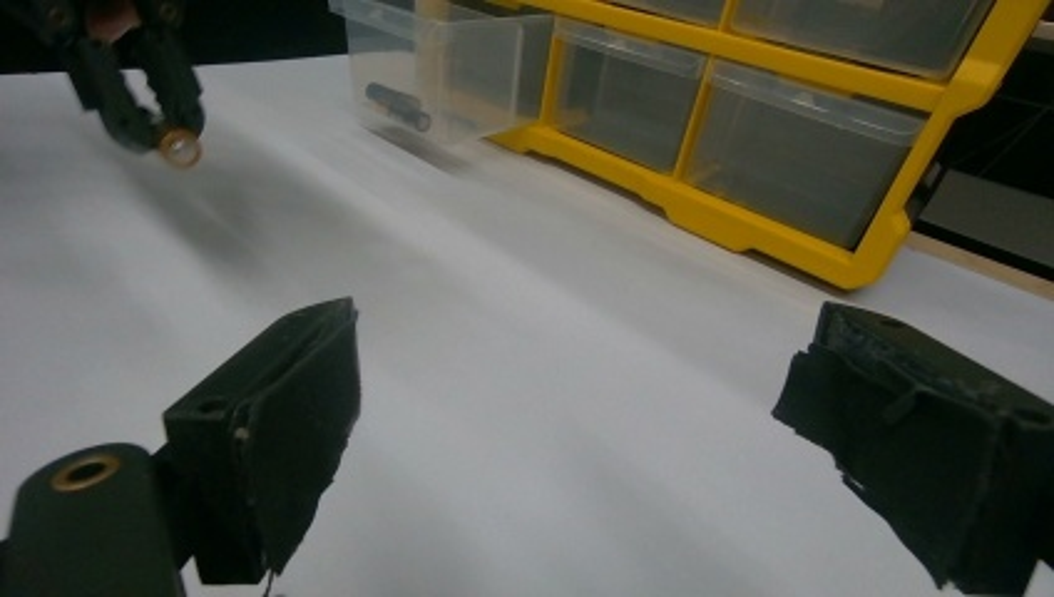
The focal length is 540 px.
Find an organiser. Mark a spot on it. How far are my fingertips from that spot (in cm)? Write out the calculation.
Where the fingertips would meet: at (568, 329), depth ~ 11.2 cm
Organiser: at (630, 78), depth ~ 36.4 cm
Forward = object depth - fingertip depth = 36.4 - 11.2 = 25.2 cm
Right of the fingertips ~ 6.1 cm
Down from the fingertips ~ -15.5 cm
Straight-line distance = sqrt(forward**2 + right**2 + down**2) = sqrt(25.2**2 + 6.1**2 + (-15.5)**2) = 30.2 cm
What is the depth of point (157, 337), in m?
0.22
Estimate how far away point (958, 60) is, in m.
0.26
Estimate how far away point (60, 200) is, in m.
0.30
